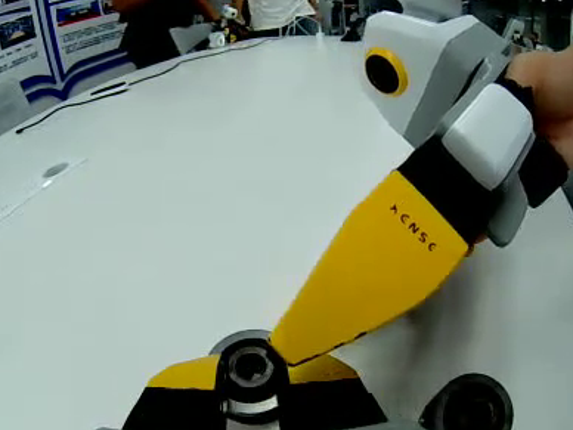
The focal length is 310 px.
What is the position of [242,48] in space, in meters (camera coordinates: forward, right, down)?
(1.135, -0.160, -0.677)

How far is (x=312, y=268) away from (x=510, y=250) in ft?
0.488

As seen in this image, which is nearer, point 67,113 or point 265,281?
point 265,281

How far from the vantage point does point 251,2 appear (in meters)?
1.504

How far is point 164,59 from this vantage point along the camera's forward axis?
1273 mm

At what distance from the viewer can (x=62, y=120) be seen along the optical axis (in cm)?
56.1

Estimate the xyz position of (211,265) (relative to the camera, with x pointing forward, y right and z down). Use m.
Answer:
(0.194, -0.047, 0.032)

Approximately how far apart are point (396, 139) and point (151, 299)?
293 mm

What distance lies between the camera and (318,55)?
833mm

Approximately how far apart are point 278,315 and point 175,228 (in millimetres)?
112

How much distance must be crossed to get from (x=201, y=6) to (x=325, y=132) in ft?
5.022

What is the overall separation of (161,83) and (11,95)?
0.512 m

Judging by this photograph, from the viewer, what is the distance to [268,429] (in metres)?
0.112

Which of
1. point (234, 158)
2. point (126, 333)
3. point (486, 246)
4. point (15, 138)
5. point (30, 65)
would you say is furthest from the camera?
point (30, 65)

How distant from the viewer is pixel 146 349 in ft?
0.469

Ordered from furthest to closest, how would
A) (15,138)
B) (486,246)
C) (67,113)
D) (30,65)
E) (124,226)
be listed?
(30,65), (67,113), (15,138), (124,226), (486,246)

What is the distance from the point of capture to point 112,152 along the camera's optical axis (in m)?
0.358

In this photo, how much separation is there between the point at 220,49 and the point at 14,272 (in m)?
1.235

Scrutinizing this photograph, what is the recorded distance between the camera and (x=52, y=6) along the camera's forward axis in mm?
1276

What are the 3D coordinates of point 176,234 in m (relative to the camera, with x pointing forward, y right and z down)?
(0.220, -0.080, 0.014)

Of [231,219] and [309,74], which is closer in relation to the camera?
[231,219]

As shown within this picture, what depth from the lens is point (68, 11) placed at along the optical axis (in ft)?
4.605

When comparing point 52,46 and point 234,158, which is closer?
point 234,158
